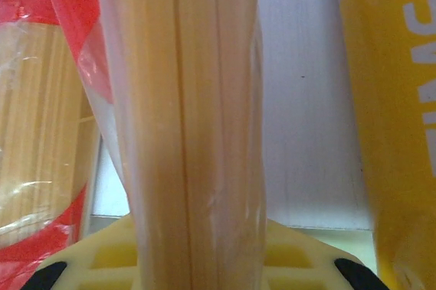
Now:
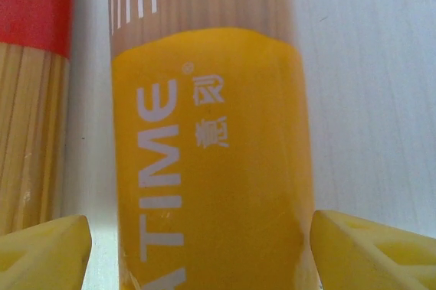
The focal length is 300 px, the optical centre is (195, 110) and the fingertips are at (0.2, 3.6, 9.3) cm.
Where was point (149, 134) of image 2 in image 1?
[428, 48]
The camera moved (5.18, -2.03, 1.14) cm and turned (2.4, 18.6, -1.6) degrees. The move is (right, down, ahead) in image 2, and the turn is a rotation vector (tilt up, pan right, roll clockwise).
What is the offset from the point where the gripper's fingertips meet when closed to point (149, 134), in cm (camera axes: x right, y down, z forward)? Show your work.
In image 1: (428, 48)
Lens distortion: small
With the camera's turn undone = (428, 48) rotated by (-2.4, -18.6, 1.6) degrees = (300, 74)
Parallax in x = 300 - 149 = 151 px
Pixels from centre = 300 - 195 = 105 px
Depth = (focal length · move right - pixels from centre · move ahead) / parallax = (300 · 5.18 - 105 · 1.14) / 151 = (1554 - 119.7) / 151 = 1434.3 / 151 = 9.5 cm
Right of the camera = (x - centre x) · depth / focal length = (149 - 195) · 9.5 / 300 = -1.5 cm
Down from the camera = (y - centre y) · depth / focal length = (134 - 110) · 9.5 / 300 = 0.8 cm
From the fingertips = (right, down, depth) - fingertips = (-1.5, 0.8, 9.5) - (0.2, 3.6, 9.3) = (-1.7, -2.8, 0.2) cm
Between the fingers? no
